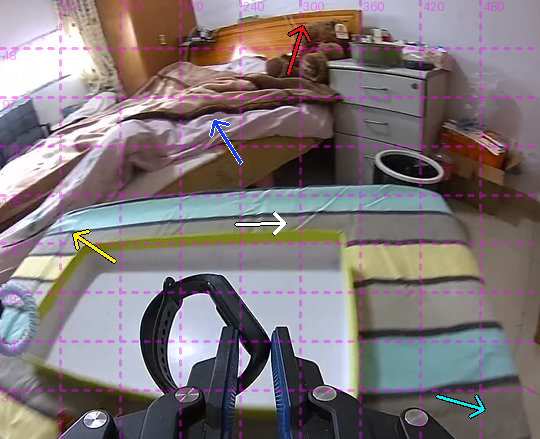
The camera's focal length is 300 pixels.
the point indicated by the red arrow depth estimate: 121.7 centimetres
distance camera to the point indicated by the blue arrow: 92.3 centimetres
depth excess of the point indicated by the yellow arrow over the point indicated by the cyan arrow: 25.0 centimetres
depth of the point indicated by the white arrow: 32.5 centimetres
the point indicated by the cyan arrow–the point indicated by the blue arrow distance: 96.0 centimetres
